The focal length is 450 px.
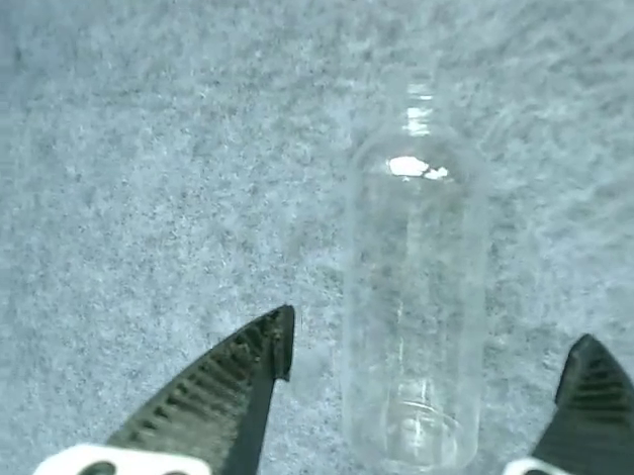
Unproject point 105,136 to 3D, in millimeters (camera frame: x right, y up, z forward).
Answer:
(-102, 48, 223)

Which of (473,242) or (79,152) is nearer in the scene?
(473,242)

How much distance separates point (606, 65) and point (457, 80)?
41 millimetres

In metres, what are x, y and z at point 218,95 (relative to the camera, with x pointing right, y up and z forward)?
(-0.040, 0.059, 0.189)

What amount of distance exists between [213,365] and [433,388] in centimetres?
9.1

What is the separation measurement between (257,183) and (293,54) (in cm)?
5.1

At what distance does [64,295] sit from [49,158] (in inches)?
2.91

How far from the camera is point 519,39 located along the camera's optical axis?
0.444 feet

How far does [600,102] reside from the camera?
0.418ft

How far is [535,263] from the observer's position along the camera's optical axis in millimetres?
140

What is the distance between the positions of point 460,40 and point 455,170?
0.133 ft

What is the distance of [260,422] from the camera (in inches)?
3.99

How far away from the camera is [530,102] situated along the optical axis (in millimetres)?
136

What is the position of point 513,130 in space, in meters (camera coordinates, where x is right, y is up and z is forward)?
(0.060, 0.033, 0.139)

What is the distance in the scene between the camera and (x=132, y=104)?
0.213m

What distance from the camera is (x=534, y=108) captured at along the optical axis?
0.443 feet

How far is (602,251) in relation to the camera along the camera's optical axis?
131mm

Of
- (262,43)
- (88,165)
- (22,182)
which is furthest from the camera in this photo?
(22,182)

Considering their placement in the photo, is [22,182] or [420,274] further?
[22,182]

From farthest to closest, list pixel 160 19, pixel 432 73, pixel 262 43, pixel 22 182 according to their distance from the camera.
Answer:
pixel 22 182, pixel 160 19, pixel 262 43, pixel 432 73

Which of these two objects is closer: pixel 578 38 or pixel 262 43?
pixel 578 38

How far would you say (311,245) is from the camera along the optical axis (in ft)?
0.577

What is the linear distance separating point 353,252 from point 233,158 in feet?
0.212
